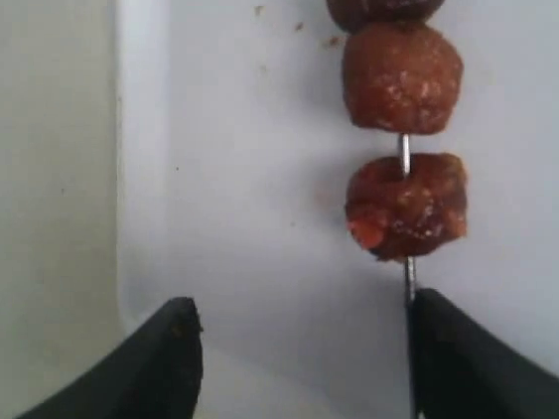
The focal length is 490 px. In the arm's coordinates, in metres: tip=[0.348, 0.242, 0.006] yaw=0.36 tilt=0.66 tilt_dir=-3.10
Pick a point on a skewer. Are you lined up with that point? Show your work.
Skewer: pixel (404, 170)
Spot straight below the gripper: (347, 303)
Offset right in the image ≈ 0.022 m
Offset up in the image ≈ 0.041 m
Image right, in the arm's axes = (cos(yaw), sin(yaw)) = (cos(0.36), sin(0.36)) = (0.936, 0.352)
Image up, in the arm's axes = (-sin(yaw), cos(yaw)) = (-0.352, 0.936)
Move = offset right × image right + offset up × image up = 0.022 × (0.936, 0.352) + 0.041 × (-0.352, 0.936) = (0.006, 0.046) m
New position = tip + move = (0.348, 0.242) + (0.006, 0.046) = (0.354, 0.288) m
Length of the move = √(0.006² + 0.046²) = 0.046 m
Lined up (within 0.02 m)? 0.046 ≥ 0.02, so no
